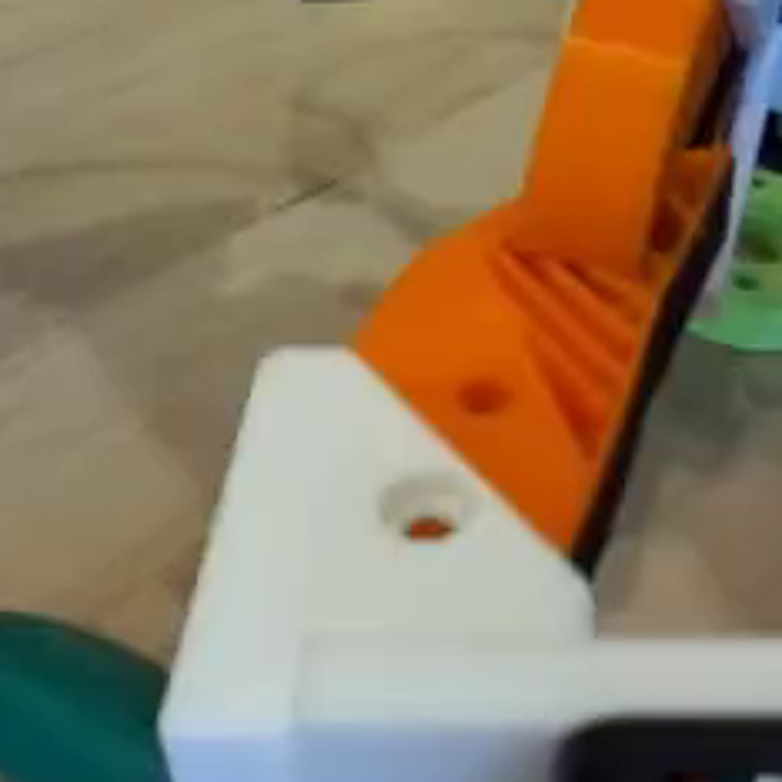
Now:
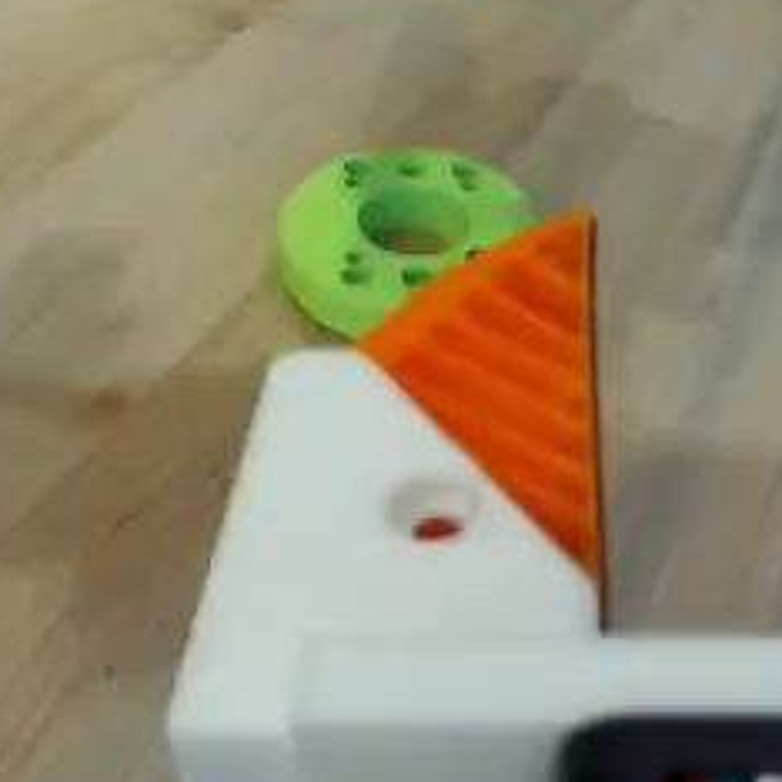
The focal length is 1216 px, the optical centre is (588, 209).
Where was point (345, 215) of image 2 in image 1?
hidden
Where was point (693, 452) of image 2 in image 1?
out of view
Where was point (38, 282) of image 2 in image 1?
[414, 215]
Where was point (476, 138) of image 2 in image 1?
out of view
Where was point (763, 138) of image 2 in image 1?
out of view
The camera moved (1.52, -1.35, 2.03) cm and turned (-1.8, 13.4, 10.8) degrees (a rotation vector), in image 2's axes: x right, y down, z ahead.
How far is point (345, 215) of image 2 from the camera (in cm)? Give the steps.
Match in image 1: hidden, so can't triangulate
Depth ≈ 40.8 cm
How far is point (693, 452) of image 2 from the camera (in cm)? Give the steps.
Match in image 1: out of view, so can't triangulate
Depth ≈ 37.5 cm
